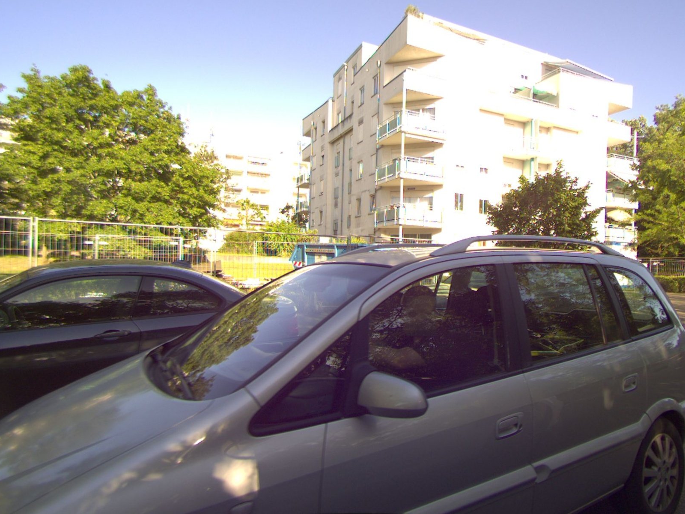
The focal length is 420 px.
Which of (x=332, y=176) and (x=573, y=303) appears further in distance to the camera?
(x=332, y=176)

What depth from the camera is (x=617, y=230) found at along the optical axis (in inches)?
1325

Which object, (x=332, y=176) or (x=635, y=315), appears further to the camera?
(x=332, y=176)

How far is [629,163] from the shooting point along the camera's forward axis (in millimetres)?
17470

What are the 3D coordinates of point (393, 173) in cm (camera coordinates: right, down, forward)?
(321, -497, 2598)

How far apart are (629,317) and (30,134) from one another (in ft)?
96.8

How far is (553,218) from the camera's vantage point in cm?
1634

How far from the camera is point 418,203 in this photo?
28308mm

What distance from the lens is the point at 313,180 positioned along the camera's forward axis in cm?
4201

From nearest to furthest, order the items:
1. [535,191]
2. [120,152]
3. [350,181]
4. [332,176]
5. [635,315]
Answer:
[635,315]
[535,191]
[120,152]
[350,181]
[332,176]

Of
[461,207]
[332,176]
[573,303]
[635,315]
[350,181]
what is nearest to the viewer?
[573,303]

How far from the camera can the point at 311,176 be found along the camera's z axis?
4279 centimetres

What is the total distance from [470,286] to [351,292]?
75 cm

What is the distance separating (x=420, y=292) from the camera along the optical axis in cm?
201

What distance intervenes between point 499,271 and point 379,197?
2724 cm

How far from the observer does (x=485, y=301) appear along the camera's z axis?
2.43 metres

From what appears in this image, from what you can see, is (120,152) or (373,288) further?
(120,152)

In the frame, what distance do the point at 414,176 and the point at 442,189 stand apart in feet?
8.57

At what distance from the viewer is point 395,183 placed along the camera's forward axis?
28.6 metres

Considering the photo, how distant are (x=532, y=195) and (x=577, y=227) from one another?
2.22 m

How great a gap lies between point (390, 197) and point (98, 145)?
1717 cm

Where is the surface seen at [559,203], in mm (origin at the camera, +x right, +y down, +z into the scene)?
(8631, -2022, 16340)

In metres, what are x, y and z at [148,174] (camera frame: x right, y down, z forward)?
(-12.36, -5.04, 27.69)
